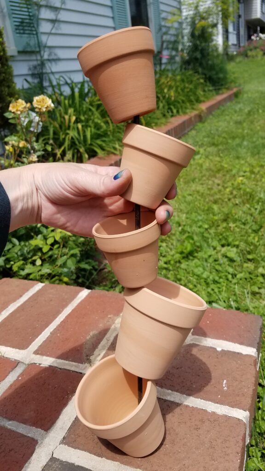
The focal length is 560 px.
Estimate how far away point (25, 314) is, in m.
0.757
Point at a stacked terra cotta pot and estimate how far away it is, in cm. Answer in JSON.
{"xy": [134, 254], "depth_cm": 51.3}
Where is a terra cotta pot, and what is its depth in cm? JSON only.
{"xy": [120, 409], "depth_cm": 58.7}
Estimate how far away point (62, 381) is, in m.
0.634
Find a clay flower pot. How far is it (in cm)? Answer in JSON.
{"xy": [155, 326], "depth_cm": 51.5}
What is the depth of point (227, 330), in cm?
69.2
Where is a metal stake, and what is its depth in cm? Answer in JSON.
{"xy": [137, 225], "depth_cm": 53.0}
